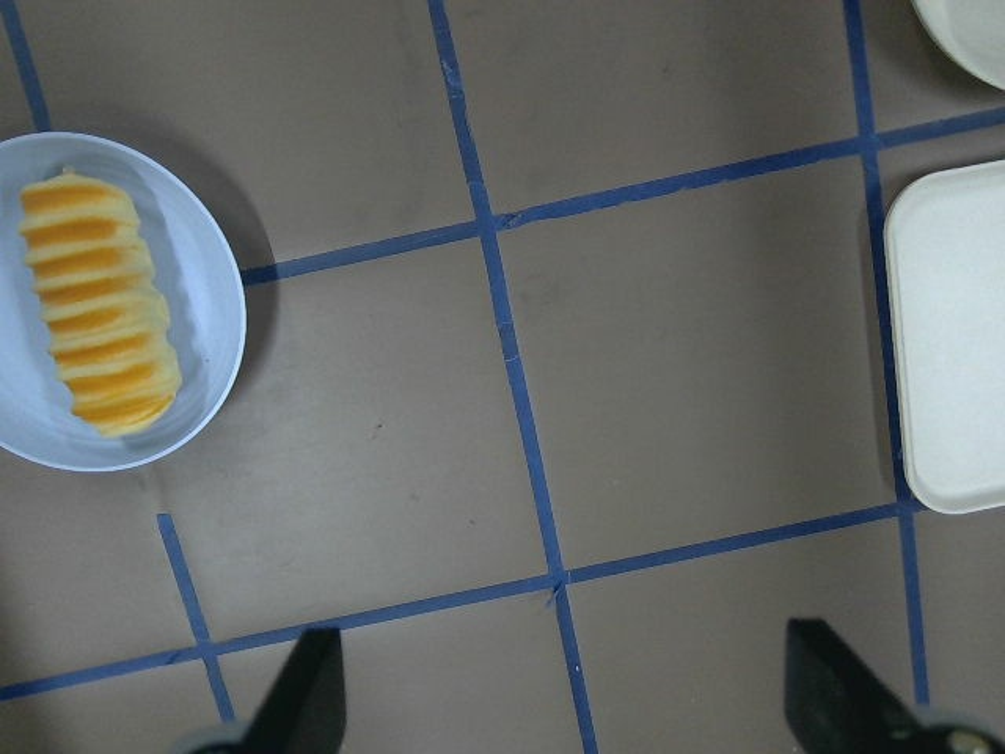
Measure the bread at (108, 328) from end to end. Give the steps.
Physical span ≈ 15.1 cm
Edges: (66, 173), (137, 431)
Span in pixels = √((137 - 66)² + (431 - 173)²) = 268 px
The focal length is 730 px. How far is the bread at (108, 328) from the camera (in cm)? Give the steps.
Depth = focal length × physical span / span in pixels = 730 × 15.1 / 268 = 41.1 cm
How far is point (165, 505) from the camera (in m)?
0.48
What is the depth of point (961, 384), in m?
0.47
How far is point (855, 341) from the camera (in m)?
0.47
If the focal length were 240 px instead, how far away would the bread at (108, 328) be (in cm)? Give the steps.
Depth = focal length × physical span / span in pixels = 240 × 15.1 / 268 = 13.5 cm
